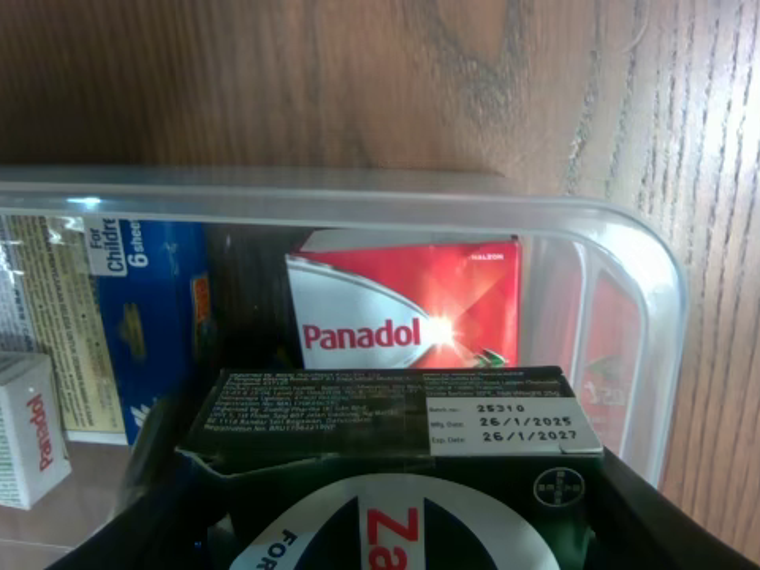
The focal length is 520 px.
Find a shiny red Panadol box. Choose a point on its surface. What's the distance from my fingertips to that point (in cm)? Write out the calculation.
Where the fingertips would meet: at (376, 467), depth ~ 9.5 cm
Shiny red Panadol box: at (404, 295), depth ~ 15.9 cm
Ahead = object depth - fingertip depth = 15.9 - 9.5 = 6.4 cm
Right of the fingertips ~ 0.8 cm
Down from the fingertips ~ -3.1 cm
Straight-line distance = sqrt(ahead**2 + right**2 + down**2) = sqrt(6.4**2 + 0.8**2 + (-3.1)**2) = 7.2 cm
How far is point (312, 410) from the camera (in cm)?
7.9
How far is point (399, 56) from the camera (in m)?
0.167
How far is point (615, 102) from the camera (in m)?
0.164
